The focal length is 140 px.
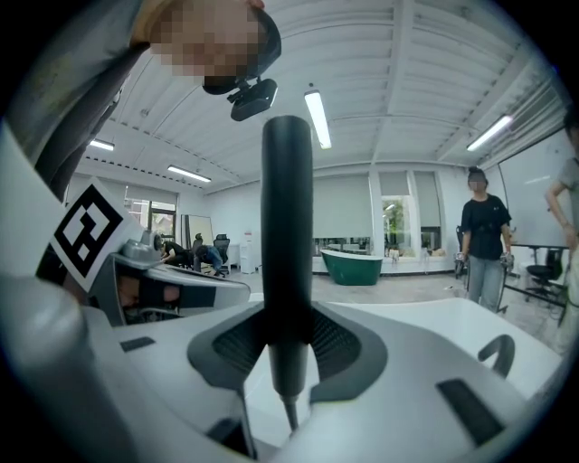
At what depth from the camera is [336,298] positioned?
191.1 centimetres

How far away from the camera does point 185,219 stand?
139.42 inches

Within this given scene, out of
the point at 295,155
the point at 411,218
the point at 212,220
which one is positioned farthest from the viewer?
the point at 212,220

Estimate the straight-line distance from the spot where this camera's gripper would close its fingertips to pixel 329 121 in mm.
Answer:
2599

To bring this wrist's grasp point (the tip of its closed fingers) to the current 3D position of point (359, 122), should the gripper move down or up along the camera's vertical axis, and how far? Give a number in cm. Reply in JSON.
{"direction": "up", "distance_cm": 188.1}

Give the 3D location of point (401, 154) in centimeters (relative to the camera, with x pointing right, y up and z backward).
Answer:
(249.8, 178.9, -236.5)

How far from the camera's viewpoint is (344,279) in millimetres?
2378

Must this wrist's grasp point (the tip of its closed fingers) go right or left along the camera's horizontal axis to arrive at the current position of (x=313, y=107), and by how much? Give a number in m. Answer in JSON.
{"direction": "right", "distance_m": 0.258}

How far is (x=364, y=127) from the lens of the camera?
1.87 metres

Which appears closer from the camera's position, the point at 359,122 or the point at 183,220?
the point at 359,122

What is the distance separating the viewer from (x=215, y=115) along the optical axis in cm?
148.5

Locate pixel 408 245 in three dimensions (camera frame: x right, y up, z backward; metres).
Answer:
(2.767, -0.316, -2.652)

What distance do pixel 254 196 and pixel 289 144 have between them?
390.0 centimetres

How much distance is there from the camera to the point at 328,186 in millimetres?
3251

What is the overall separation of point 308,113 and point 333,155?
1.35 metres

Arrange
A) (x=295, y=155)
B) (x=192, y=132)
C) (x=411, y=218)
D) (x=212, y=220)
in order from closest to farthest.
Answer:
1. (x=295, y=155)
2. (x=192, y=132)
3. (x=411, y=218)
4. (x=212, y=220)

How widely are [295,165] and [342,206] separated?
337.9cm

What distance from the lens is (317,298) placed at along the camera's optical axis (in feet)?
6.38

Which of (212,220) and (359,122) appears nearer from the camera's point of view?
(359,122)

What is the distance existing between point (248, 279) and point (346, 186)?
3.21 metres

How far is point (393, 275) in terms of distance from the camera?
8.469ft

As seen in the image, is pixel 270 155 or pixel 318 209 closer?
pixel 270 155

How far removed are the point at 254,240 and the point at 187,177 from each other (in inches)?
107.52

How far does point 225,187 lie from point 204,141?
195.2 cm

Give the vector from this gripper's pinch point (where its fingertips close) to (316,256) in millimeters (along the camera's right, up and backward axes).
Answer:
(615, -554, -3252)

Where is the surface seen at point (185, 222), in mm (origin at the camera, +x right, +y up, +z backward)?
(-3268, 313, -3536)

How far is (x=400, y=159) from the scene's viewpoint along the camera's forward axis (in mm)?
2385
